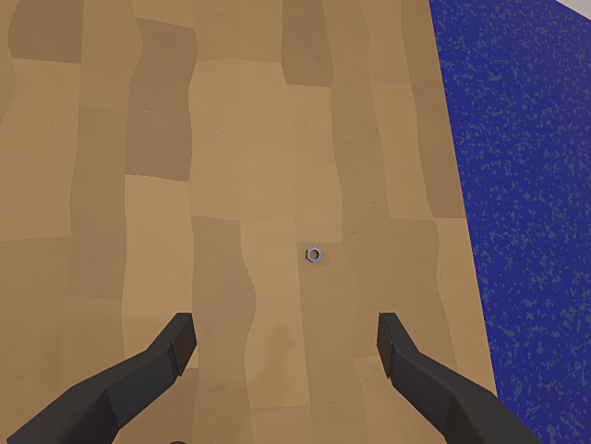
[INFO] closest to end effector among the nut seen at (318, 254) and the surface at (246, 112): the nut seen at (318, 254)
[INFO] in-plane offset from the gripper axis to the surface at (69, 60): 15.4 cm to the left; 11.9 cm up
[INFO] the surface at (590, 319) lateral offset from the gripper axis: 25.3 cm to the right
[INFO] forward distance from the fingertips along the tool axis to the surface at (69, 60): 11.7 cm
